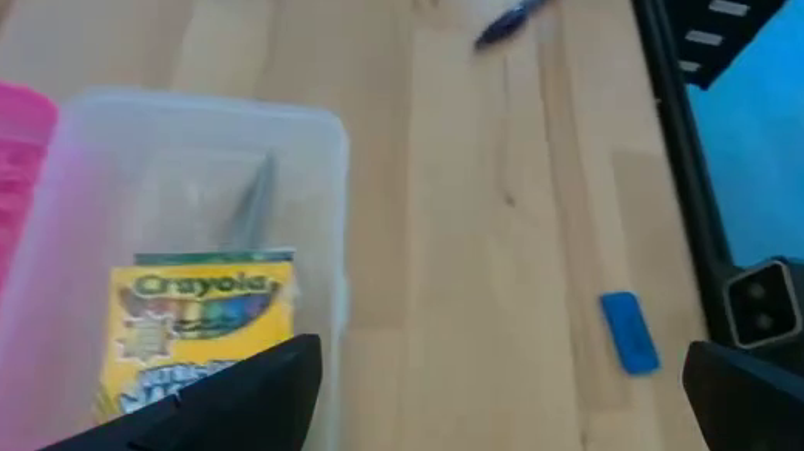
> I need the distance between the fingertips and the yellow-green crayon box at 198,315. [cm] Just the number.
15.1
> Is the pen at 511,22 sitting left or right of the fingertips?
right
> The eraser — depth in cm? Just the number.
30.0
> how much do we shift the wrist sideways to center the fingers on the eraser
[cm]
8.6 to the right
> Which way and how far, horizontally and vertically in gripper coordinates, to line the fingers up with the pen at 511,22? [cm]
2.8 to the right, 10.8 up
